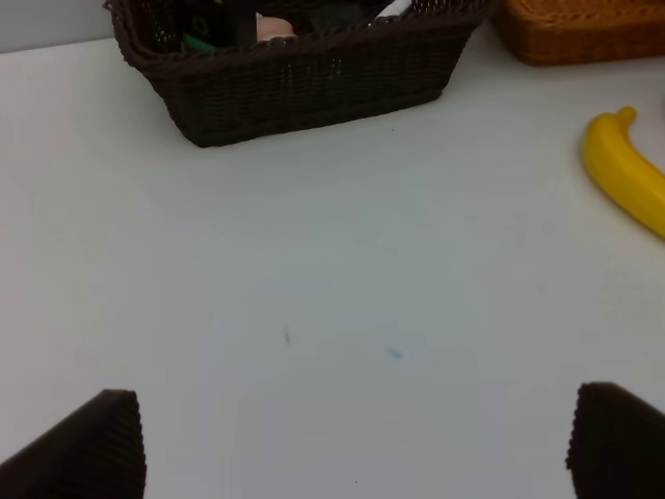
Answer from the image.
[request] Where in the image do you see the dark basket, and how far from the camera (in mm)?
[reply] (302,78), 458 mm
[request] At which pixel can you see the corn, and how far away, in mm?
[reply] I can't find the corn in this picture.
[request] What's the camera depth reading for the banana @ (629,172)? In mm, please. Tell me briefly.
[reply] 432 mm, roughly.
